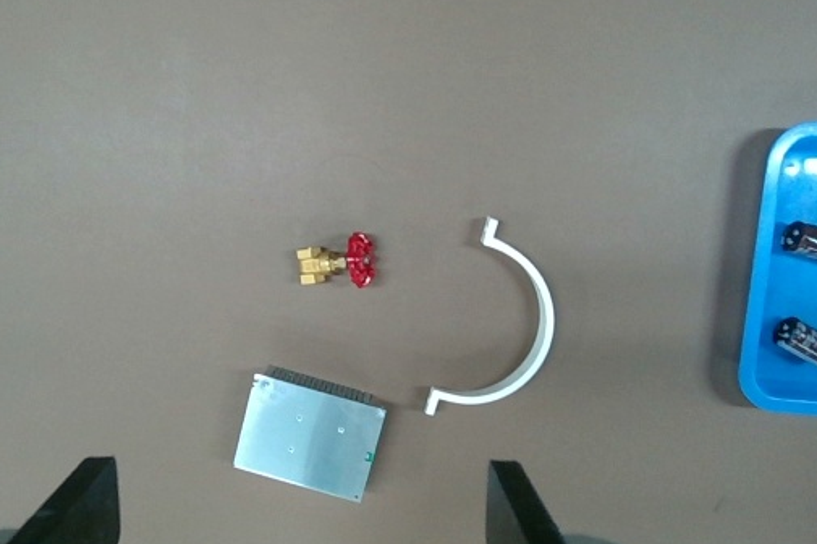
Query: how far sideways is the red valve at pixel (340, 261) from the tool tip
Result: 0.3 inches to the right.
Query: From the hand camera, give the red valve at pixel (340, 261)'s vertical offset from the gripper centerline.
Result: 0.8 inches up.
